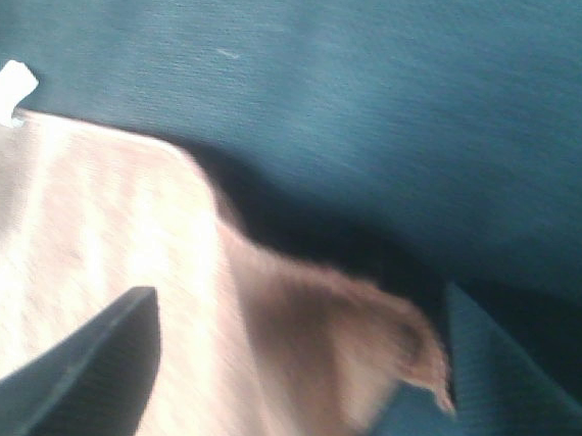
**Question:** What's the spatial distance between pixel (x=479, y=135) and pixel (x=436, y=95)? Report lengths in millimeters.
**Answer:** 13 millimetres

**Question:** What is the distance between pixel (x=377, y=345) and pixel (x=313, y=181), measured point to point? Report lengths in millimeters.
**Answer:** 43 millimetres

**Question:** From where the camera sits, does pixel (x=537, y=122) lie nearer than pixel (x=308, y=6)?
**Answer:** Yep

**Question:** pixel (x=479, y=135) further than 240 millimetres from cam
**Answer:** Nope

**Question:** How far from the camera would you say pixel (x=419, y=379) is? Report lengths in millimeters.
**Answer:** 117 millimetres

